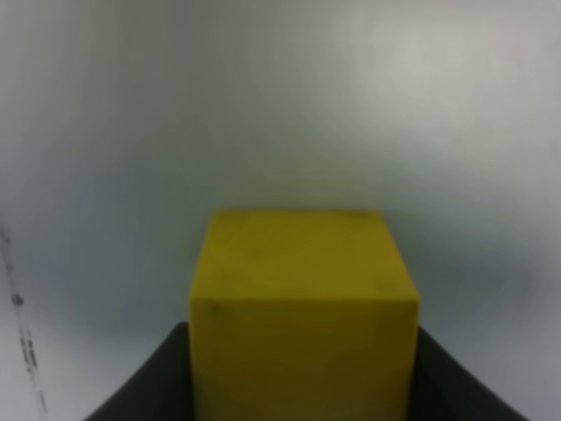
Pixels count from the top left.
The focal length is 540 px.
1. Of the spot at column 63, row 363 and the spot at column 110, row 133, which has the smaller depth?
(a) the spot at column 110, row 133 (b) the spot at column 63, row 363
a
2. Depth estimate for the spot at column 429, row 278, please.
(a) 0.143 m (b) 0.036 m (c) 0.285 m (d) 0.071 m
a
3. does the spot at column 367, row 31 exceed 0.3 m in distance from the camera
(a) No (b) Yes
a
4. How far from the camera would you say the spot at column 394, row 392 is?
(a) 0.041 m (b) 0.067 m (c) 0.025 m (d) 0.111 m
d
5. What is the distance between the spot at column 170, row 326 and the spot at column 394, row 392, measured point to point?
(a) 0.069 m (b) 0.100 m (c) 0.048 m (d) 0.033 m
a
6. distance camera the spot at column 170, row 326
(a) 0.080 m (b) 0.042 m (c) 0.154 m (d) 0.297 m
c
7. Depth reading at the spot at column 194, row 29?
(a) 0.085 m (b) 0.043 m (c) 0.121 m (d) 0.060 m
c
